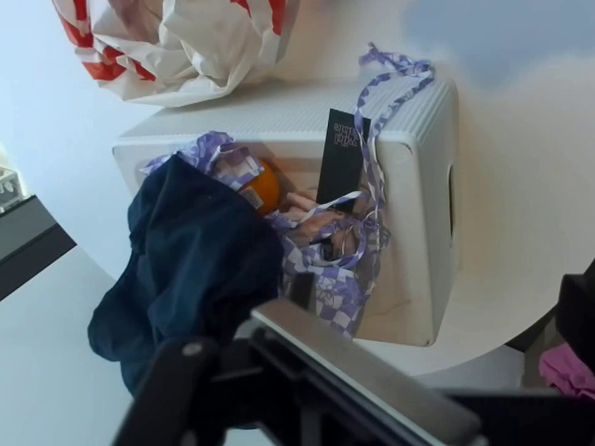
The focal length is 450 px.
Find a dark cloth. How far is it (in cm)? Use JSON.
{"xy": [202, 248], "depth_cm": 35.3}
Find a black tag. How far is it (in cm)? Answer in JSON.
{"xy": [339, 158], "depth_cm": 41.9}
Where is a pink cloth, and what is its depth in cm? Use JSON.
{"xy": [573, 372], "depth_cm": 123.6}
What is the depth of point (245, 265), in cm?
36.1
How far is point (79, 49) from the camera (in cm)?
54.5
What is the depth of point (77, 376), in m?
1.193
